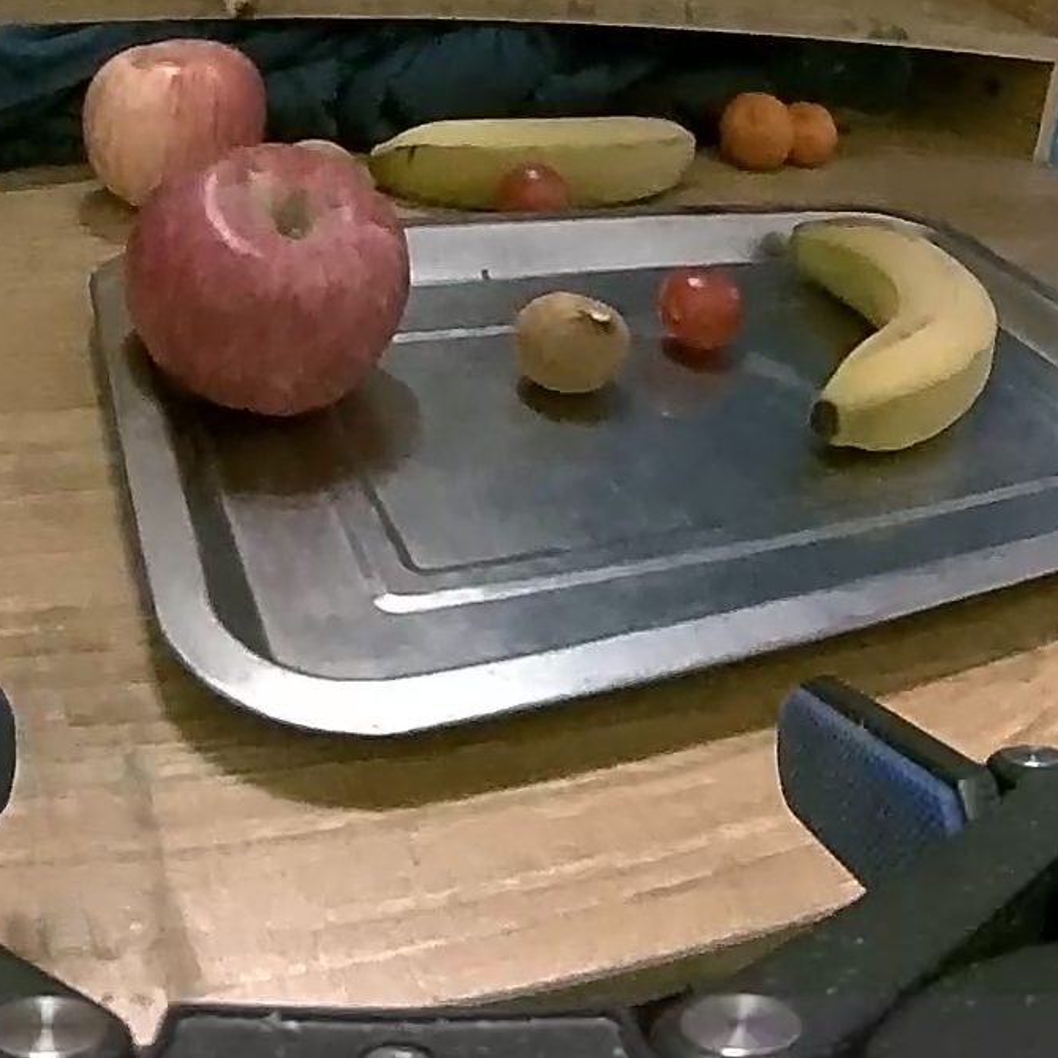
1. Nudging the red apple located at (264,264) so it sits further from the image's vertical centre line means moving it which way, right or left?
left
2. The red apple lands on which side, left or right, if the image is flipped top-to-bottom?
left
